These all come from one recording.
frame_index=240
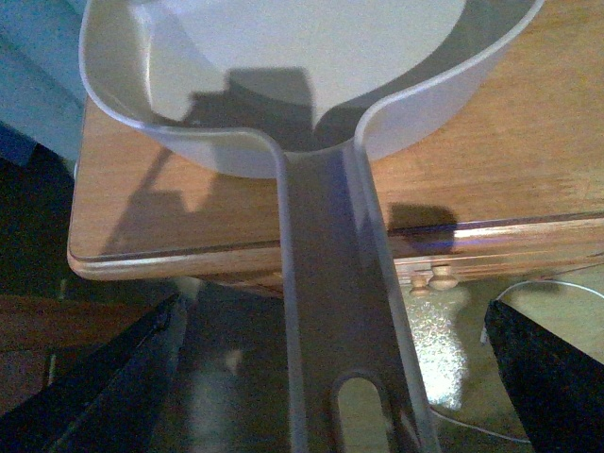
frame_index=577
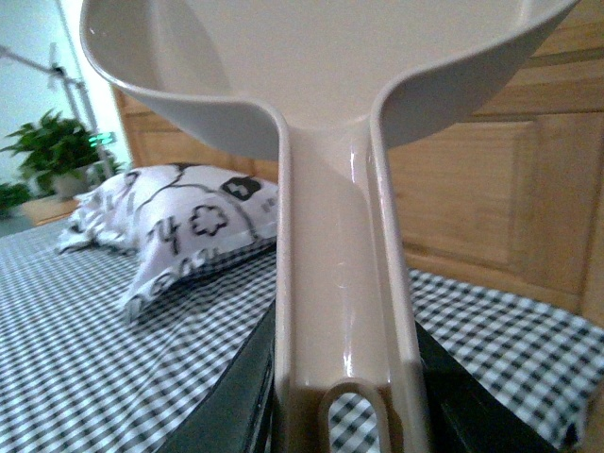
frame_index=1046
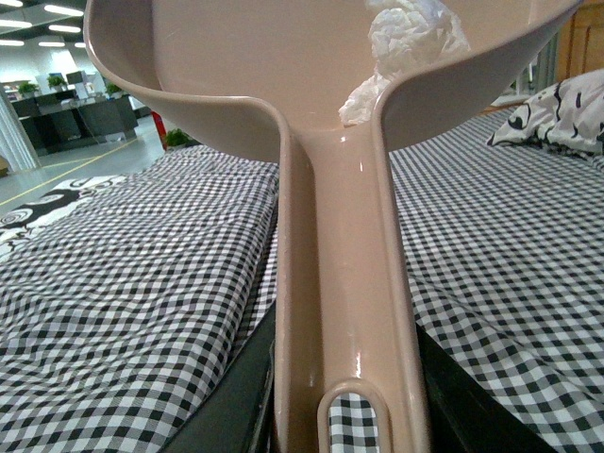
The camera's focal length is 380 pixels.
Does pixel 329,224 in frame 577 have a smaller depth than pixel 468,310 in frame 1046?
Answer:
yes
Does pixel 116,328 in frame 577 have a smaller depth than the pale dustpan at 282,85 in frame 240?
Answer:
no
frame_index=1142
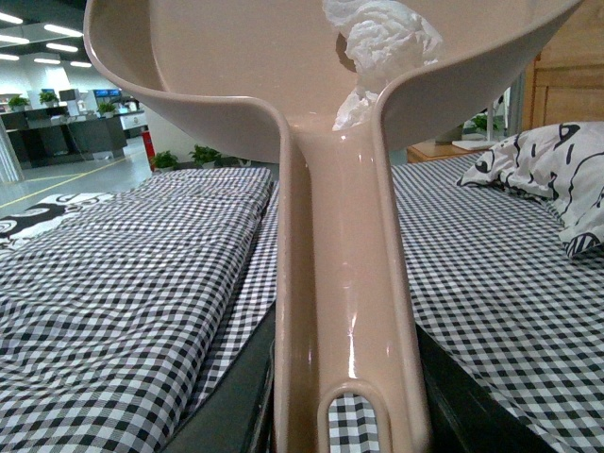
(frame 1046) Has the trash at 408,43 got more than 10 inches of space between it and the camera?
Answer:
no
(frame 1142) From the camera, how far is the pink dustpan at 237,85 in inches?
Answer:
7.8 inches
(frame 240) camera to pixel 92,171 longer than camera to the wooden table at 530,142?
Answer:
yes
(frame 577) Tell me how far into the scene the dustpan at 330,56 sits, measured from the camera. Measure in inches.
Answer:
7.6 inches
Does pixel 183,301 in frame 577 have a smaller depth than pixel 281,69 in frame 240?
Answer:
no
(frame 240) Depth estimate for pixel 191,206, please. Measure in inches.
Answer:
8.0 inches
